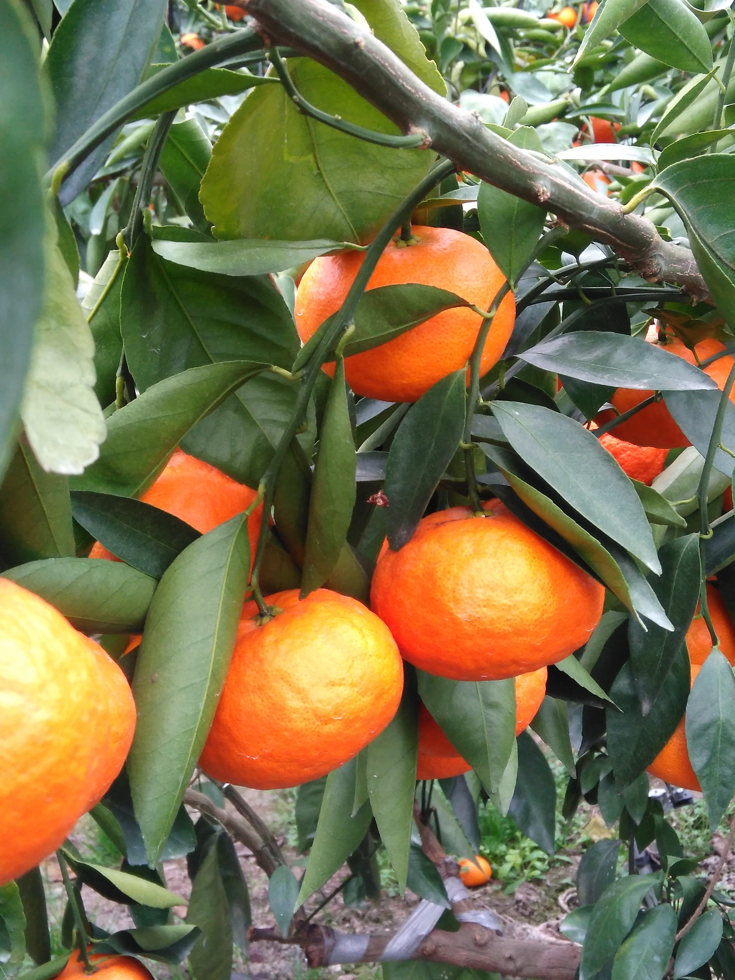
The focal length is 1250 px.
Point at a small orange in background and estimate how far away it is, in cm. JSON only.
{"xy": [425, 339], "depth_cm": 39.7}
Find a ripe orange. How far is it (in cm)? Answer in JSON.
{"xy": [482, 597], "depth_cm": 36.3}
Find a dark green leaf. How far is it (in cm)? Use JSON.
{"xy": [185, 670], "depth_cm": 33.2}
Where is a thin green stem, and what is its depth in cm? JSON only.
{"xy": [332, 339], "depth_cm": 36.9}
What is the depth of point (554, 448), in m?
0.376
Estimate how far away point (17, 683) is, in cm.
27.6
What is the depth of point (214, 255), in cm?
36.3
